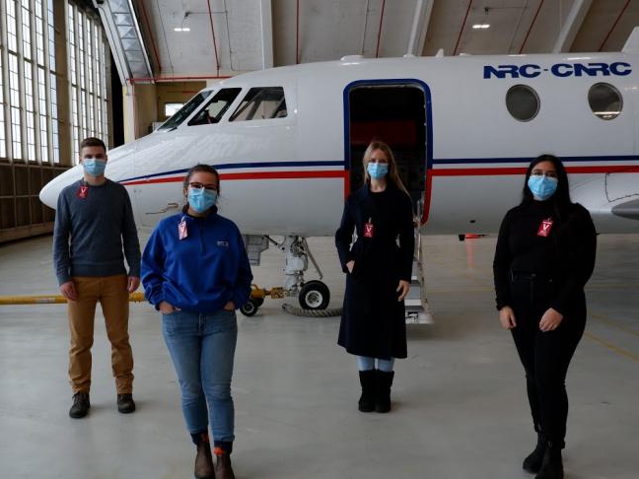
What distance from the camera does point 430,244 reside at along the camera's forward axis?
20.3m

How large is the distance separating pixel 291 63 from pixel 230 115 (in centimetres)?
1585

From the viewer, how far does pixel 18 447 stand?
4466 millimetres

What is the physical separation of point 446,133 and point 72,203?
5081 mm

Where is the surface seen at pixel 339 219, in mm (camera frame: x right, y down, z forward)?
(267, -270, 8581)

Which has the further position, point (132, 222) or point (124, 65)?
point (124, 65)

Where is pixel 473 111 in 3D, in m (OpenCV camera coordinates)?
(2.00, -1.66, 8.45)

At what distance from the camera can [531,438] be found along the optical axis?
4665 millimetres

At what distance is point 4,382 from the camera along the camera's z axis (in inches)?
235

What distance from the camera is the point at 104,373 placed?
20.6ft

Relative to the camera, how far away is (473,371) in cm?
635

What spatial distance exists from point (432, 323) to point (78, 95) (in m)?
27.0

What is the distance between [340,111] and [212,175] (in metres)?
4.81

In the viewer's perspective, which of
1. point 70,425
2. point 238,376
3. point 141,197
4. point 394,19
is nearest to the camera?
point 70,425

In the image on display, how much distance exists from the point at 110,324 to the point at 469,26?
67.6ft

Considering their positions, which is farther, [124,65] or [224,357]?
[124,65]

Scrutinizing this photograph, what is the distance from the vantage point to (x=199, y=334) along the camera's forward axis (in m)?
3.80

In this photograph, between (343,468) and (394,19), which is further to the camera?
(394,19)

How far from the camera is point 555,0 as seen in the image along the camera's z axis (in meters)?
22.2

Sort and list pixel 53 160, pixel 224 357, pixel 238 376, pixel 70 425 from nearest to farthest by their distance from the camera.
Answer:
pixel 224 357, pixel 70 425, pixel 238 376, pixel 53 160

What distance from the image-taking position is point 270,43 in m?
22.4

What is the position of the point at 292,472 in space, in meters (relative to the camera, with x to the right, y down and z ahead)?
(-0.17, 1.50, 4.13)

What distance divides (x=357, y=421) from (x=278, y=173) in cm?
406
